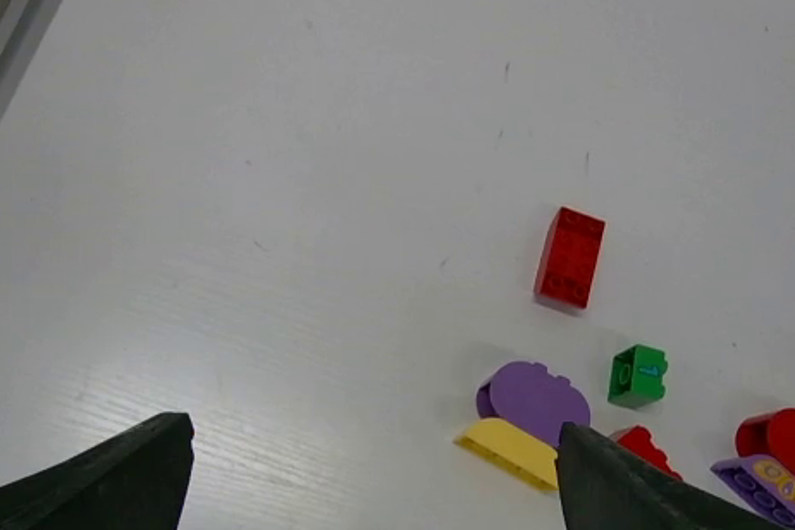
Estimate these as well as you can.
Range to the red brick located at (x=570, y=257)? No need to be exact. Reply in plain English.
Answer:
The camera is 43 cm from the red brick located at (x=570, y=257).
How wide is the red brick located at (x=570, y=257), for grasping purposes? No need to be exact. Reply in plain English.
Answer:
Maybe 4 cm.
Grasp planning: width of the small green brick located at (x=639, y=375)? No need to be exact. Reply in plain English.
Answer:
I'd say 3 cm.
